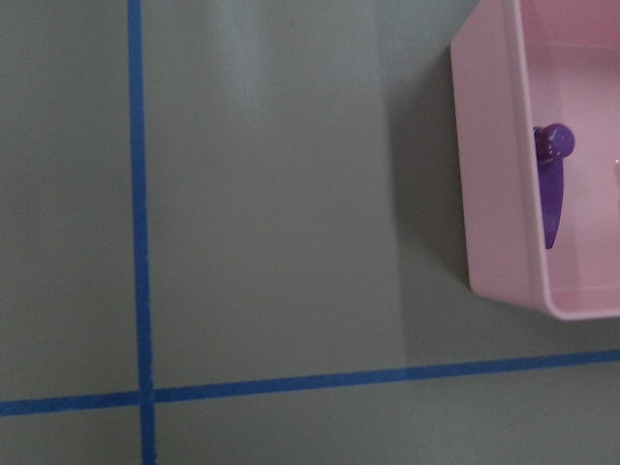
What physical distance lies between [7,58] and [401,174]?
0.30 m

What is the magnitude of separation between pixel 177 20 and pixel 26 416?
11.97 inches

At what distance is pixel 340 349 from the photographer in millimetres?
344

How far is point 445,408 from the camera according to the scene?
0.35m

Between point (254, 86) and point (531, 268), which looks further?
point (254, 86)

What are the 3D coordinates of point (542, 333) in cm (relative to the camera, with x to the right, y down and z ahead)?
(19.1, 8.2, 37.2)

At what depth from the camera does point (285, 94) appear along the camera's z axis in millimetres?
353

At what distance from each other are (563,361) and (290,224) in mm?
254

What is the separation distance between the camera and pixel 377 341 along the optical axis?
349 mm

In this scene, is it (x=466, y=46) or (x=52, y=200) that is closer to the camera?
(x=52, y=200)

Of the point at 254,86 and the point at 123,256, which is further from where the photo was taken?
the point at 254,86

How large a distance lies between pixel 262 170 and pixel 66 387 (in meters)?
0.21

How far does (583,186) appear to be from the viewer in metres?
0.39

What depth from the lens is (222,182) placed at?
13.37 inches

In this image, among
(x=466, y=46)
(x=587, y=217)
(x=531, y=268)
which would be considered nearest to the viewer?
(x=531, y=268)

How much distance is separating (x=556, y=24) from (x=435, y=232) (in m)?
0.20

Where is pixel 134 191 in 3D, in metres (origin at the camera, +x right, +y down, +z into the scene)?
(-0.129, -0.032, 0.329)

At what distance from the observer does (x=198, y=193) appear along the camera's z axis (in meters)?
0.34

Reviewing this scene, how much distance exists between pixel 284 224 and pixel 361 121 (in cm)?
10.4

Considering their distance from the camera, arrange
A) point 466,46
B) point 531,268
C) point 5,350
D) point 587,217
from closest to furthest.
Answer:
point 531,268, point 5,350, point 466,46, point 587,217

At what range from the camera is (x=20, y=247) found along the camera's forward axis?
313mm

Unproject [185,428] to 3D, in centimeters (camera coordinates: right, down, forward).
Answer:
(-8.9, 13.8, 32.1)

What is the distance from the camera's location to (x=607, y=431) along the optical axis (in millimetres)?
375
